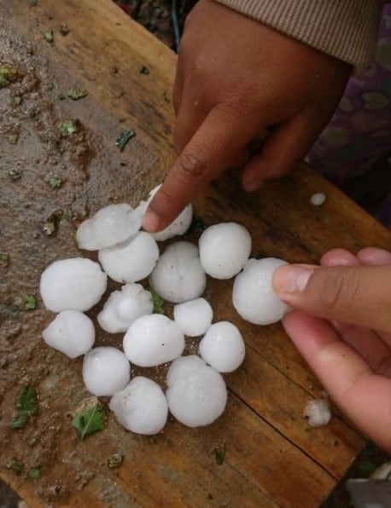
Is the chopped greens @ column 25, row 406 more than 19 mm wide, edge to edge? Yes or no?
no
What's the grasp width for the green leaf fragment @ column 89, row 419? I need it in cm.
1.4 cm
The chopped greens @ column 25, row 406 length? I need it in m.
0.018 m
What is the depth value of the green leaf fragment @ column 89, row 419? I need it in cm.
35.3 cm
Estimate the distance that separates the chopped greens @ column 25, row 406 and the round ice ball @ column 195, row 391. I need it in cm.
6.7 cm
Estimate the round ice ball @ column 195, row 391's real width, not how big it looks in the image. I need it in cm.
2.3 cm
